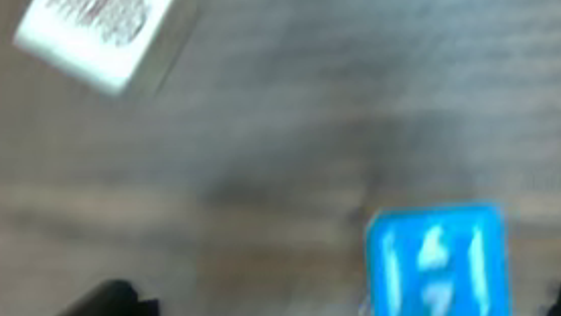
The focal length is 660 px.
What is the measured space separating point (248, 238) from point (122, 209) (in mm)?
36

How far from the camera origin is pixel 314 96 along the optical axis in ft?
0.590

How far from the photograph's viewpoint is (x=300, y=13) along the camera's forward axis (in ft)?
0.585

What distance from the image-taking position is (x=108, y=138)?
7.35 inches

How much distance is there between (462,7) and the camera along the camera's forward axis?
0.173 metres

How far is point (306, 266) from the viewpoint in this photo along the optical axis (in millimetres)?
184

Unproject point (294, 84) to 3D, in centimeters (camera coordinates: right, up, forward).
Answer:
(0.4, 2.0, 18.0)

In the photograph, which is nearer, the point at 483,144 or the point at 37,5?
the point at 37,5

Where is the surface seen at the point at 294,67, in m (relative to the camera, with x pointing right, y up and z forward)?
(0.004, 0.025, 0.180)

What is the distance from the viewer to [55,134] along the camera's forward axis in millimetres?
188

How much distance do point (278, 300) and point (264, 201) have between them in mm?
27

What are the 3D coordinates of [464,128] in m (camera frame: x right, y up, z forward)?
(0.050, 0.008, 0.176)

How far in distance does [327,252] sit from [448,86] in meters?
0.056

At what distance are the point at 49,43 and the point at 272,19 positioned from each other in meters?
0.058

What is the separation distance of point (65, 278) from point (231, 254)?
4.7cm

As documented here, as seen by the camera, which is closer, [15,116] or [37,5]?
[37,5]

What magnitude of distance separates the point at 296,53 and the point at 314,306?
2.72 inches

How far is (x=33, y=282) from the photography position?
192 mm

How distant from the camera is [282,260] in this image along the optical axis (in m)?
0.184

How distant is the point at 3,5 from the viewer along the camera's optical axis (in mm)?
187
